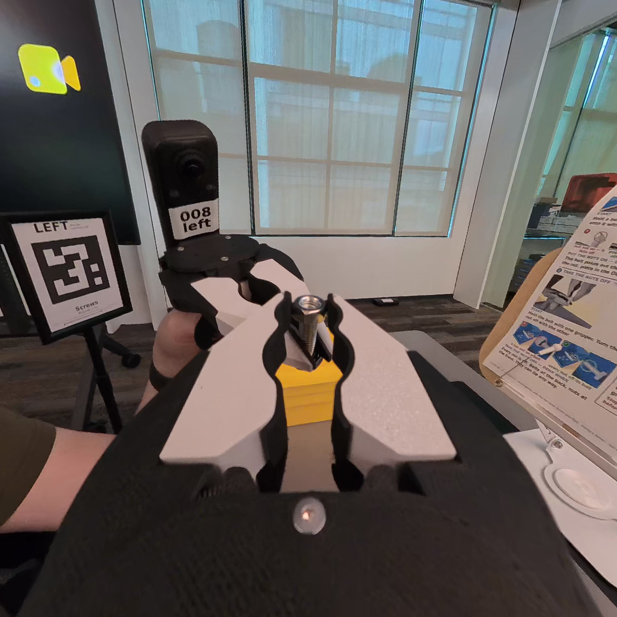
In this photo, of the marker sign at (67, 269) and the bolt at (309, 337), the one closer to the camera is the bolt.
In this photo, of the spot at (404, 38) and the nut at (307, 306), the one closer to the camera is the nut at (307, 306).
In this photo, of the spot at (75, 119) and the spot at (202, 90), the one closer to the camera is the spot at (75, 119).
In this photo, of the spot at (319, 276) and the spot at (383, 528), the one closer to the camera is the spot at (383, 528).
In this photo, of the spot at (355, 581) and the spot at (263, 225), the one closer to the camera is the spot at (355, 581).
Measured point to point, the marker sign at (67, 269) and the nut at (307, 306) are 85 centimetres apart.
